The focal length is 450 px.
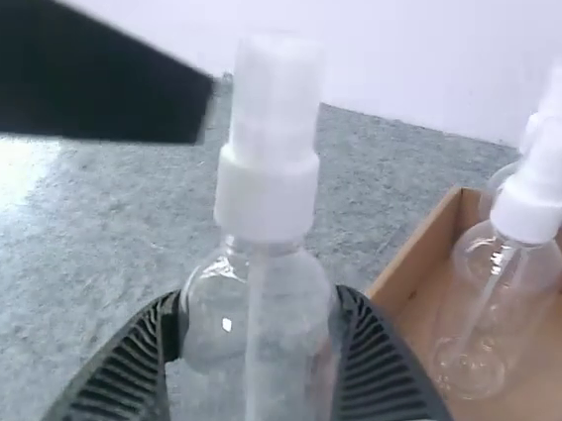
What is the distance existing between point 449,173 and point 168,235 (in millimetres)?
221

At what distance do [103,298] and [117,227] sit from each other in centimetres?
6.4

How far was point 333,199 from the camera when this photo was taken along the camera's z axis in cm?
33.8

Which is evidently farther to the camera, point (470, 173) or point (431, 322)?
point (470, 173)

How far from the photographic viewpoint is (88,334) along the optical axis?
0.868 ft

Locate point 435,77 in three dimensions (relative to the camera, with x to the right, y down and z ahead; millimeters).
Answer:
(138, -118, 401)

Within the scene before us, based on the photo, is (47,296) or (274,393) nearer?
(274,393)

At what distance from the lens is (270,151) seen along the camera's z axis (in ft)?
0.294

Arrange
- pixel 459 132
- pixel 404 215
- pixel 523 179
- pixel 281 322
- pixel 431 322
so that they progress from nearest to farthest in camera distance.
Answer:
1. pixel 281 322
2. pixel 523 179
3. pixel 431 322
4. pixel 404 215
5. pixel 459 132

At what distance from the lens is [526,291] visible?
0.174 meters

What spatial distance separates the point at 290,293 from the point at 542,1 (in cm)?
34.8

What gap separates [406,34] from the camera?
0.395 metres

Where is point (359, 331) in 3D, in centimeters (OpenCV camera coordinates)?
(1.9, 2.9, 10.7)

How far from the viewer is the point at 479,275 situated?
0.596 ft

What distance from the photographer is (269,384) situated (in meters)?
0.119

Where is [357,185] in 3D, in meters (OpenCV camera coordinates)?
(0.060, -0.019, 0.349)

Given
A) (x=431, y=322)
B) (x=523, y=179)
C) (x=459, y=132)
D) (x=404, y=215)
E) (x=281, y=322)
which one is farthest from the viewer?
(x=459, y=132)

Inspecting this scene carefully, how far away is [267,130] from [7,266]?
0.964ft

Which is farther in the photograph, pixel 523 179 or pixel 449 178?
pixel 449 178

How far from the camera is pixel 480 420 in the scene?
214 mm

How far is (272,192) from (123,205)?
0.918ft

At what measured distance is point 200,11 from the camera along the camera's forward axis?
498mm

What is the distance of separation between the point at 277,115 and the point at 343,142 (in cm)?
31.7
